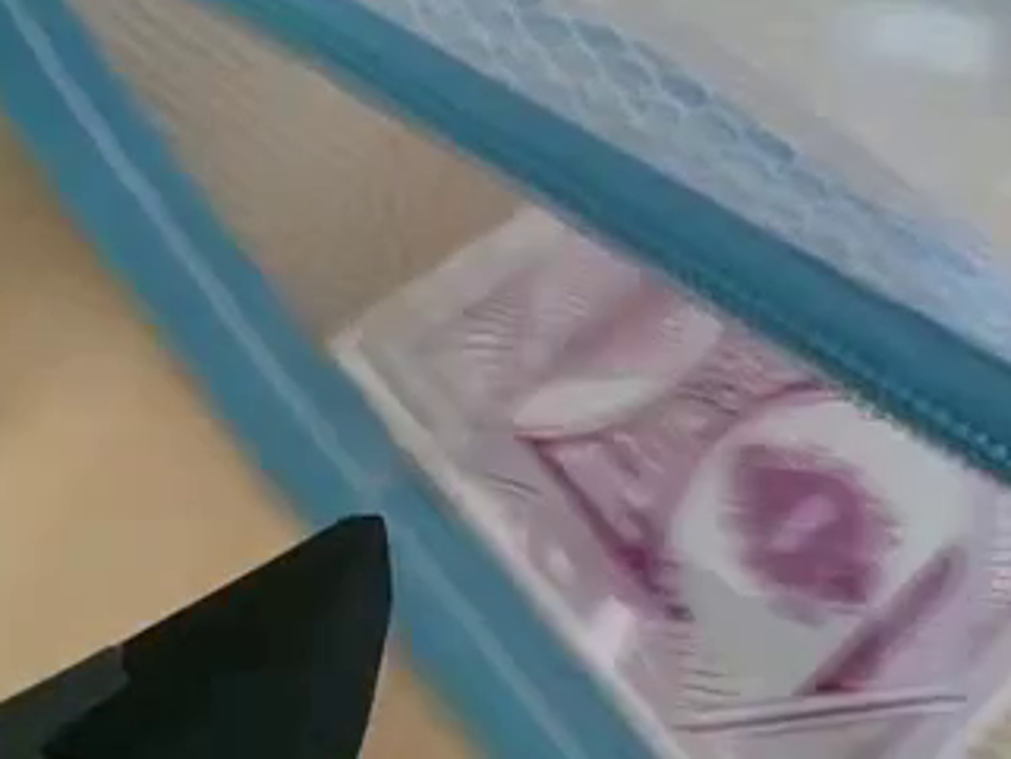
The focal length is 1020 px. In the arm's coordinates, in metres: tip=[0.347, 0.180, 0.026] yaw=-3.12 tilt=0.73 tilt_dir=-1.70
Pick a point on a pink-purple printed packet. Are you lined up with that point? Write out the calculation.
Pink-purple printed packet: at (725, 555)
Going straight down, the gripper lands at: (655, 608)
Offset right in the image ≈ 0.011 m
Offset up in the image ≈ 0.008 m
Image right, in the arm's axes = (cos(yaw), sin(yaw)) = (cos(-3.12), sin(-3.12)) = (-1.000, -0.022)
Image up, in the arm's axes = (-sin(yaw), cos(yaw)) = (0.022, -1.000)
Move = offset right · image right + offset up · image up = 0.011 · (-1.000, -0.022) + 0.008 · (0.022, -1.000) = (-0.011, -0.008) m
Goal = tip + move = (0.347, 0.180) + (-0.011, -0.008) = (0.336, 0.172) m
Distance to move = √((-0.011)² + (-0.008)²) = 0.014 m
Lined up (within 0.02 m)? 0.014 < 0.02, so yes
